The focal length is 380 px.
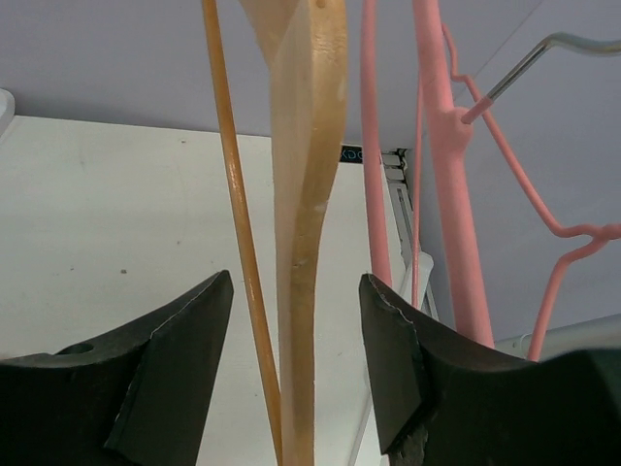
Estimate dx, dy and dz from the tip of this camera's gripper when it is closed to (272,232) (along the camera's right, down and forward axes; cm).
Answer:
(-4.8, -2.5, 38.6)

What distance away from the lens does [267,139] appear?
23.42 inches

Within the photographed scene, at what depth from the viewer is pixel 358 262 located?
55.6 centimetres

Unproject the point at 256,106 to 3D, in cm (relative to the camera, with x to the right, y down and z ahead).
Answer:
(-7.7, -18.9, 54.2)

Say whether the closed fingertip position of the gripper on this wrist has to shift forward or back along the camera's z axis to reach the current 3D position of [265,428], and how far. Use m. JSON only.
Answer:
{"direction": "forward", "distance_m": 0.286}

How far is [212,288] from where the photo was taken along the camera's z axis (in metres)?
0.124

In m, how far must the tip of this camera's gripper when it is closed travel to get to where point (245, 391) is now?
0.345

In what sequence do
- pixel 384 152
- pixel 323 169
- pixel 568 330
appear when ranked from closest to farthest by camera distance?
pixel 323 169 → pixel 568 330 → pixel 384 152

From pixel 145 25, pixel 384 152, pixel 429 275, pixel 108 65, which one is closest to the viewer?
pixel 145 25

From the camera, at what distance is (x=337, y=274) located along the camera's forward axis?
539 millimetres

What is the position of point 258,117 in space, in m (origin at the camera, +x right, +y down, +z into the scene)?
(-0.078, -0.180, 0.564)

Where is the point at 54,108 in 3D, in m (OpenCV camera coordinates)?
(-0.347, -0.177, 0.509)

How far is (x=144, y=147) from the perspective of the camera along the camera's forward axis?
530 mm

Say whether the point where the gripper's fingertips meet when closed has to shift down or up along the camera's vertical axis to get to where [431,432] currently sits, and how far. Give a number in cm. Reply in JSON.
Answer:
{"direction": "down", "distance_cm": 1.8}

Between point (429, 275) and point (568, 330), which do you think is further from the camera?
point (429, 275)

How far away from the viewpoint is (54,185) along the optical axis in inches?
18.65

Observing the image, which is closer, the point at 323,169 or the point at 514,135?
the point at 323,169

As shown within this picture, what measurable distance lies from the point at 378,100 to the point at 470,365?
1.814 ft

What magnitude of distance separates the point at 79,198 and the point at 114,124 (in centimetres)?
12.3

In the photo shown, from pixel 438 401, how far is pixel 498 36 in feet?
1.783

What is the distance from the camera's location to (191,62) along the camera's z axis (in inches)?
18.36

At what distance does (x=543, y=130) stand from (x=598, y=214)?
0.386ft

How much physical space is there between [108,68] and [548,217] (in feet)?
1.813

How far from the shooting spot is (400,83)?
536 millimetres

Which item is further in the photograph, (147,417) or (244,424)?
(244,424)

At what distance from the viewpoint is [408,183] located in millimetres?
669

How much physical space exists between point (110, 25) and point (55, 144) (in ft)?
0.587
